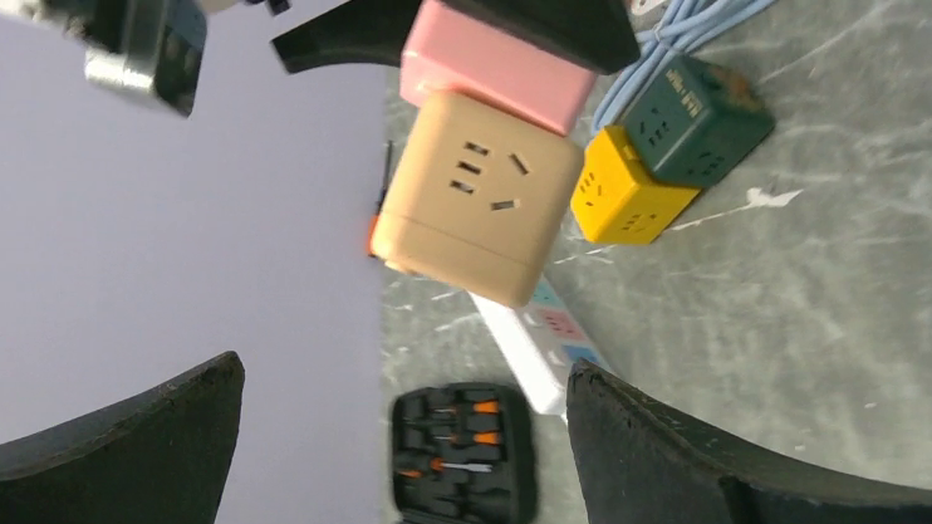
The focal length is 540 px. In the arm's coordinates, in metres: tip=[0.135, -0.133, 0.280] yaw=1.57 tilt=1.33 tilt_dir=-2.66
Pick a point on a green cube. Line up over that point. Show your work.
Green cube: at (696, 122)
Spot straight below the gripper: (884, 380)
Error right in the picture ≈ -0.053 m
Error up in the picture ≈ 0.150 m
Picture right, in the arm's axes = (cos(yaw), sin(yaw)) = (cos(1.57), sin(1.57)) = (0.001, 1.000)
Picture up, in the arm's axes = (-sin(yaw), cos(yaw)) = (-1.000, 0.001)
Move = error right · picture right + error up · picture up = -0.053 · (0.001, 1.000) + 0.150 · (-1.000, 0.001) = (-0.150, -0.053) m
New position = tip + move = (0.135, -0.133) + (-0.150, -0.053) = (-0.015, -0.186) m
Distance to move = √((-0.150)² + (-0.053)²) = 0.159 m
Lined up to begin with (within 0.02 m)? 0.159 ≥ 0.02, so no
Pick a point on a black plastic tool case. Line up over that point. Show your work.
Black plastic tool case: at (462, 458)
Spot straight below the gripper: (884, 380)
Error right in the picture ≈ -0.362 m
Error up in the picture ≈ -0.078 m
Picture right, in the arm's axes = (cos(yaw), sin(yaw)) = (cos(1.57), sin(1.57)) = (0.001, 1.000)
Picture up, in the arm's axes = (-sin(yaw), cos(yaw)) = (-1.000, 0.001)
Move = error right · picture right + error up · picture up = -0.362 · (0.001, 1.000) + (-0.078) · (-1.000, 0.001) = (0.078, -0.362) m
New position = tip + move = (0.135, -0.133) + (0.078, -0.362) = (0.213, -0.495) m
Distance to move = √(0.078² + (-0.362)²) = 0.370 m
Lined up to begin with (within 0.02 m)? 0.370 ≥ 0.02, so no
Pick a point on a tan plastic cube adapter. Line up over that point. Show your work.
Tan plastic cube adapter: at (485, 170)
Spot straight below the gripper: (884, 380)
Error right in the picture ≈ -0.001 m
Error up in the picture ≈ 0.063 m
Picture right, in the arm's axes = (cos(yaw), sin(yaw)) = (cos(1.57), sin(1.57)) = (0.001, 1.000)
Picture up, in the arm's axes = (-sin(yaw), cos(yaw)) = (-1.000, 0.001)
Move = error right · picture right + error up · picture up = -0.001 · (0.001, 1.000) + 0.063 · (-1.000, 0.001) = (-0.063, -0.001) m
New position = tip + move = (0.135, -0.133) + (-0.063, -0.001) = (0.072, -0.134) m
Distance to move = √((-0.063)² + (-0.001)²) = 0.063 m
Lined up to begin with (within 0.02 m)? 0.063 ≥ 0.02, so no
